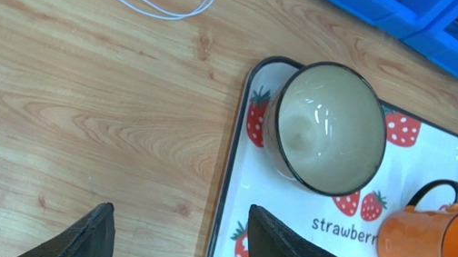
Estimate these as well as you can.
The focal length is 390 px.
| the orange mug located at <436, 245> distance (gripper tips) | 35 cm |
